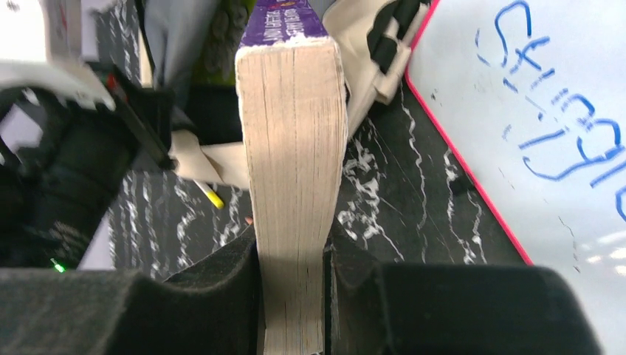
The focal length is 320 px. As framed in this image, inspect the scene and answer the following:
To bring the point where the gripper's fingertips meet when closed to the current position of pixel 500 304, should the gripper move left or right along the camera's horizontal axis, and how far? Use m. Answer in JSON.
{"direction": "right", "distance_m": 0.026}

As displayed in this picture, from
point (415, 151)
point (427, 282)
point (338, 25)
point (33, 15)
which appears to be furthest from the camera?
point (415, 151)

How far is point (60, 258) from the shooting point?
0.184 m

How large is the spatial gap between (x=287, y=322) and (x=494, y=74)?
235 mm

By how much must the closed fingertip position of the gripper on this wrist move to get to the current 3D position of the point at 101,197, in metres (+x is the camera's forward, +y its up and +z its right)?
(0.061, 0.007, -0.133)

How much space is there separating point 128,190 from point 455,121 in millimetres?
624

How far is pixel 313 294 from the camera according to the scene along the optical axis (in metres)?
0.103

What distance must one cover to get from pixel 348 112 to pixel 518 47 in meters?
0.150

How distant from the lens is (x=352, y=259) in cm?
8.7

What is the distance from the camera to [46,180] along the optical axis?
18.9 centimetres

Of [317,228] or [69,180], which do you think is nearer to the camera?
[317,228]

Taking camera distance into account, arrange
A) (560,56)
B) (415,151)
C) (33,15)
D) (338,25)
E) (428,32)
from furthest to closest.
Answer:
1. (415,151)
2. (338,25)
3. (428,32)
4. (560,56)
5. (33,15)

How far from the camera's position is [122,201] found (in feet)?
2.174

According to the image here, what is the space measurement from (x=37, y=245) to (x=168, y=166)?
0.106 meters

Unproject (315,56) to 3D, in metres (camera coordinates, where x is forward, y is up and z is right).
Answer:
(0.068, 0.026, 0.000)

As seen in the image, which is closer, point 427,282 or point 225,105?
point 427,282

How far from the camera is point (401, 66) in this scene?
12.10 inches

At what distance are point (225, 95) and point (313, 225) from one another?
0.380m

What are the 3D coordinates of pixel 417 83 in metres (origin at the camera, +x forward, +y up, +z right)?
(0.322, 0.098, 0.105)

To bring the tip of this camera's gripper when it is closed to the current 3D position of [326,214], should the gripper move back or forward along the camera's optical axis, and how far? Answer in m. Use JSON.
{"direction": "back", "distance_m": 0.060}

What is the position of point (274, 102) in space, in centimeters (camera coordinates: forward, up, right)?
(7.1, 1.7, -0.9)

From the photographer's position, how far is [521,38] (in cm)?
21.3

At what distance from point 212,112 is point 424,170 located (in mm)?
275

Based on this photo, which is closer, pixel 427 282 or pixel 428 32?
pixel 427 282

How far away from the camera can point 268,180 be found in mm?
81

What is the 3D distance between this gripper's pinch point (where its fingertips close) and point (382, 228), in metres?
0.241

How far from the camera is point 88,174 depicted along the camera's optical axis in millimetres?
204
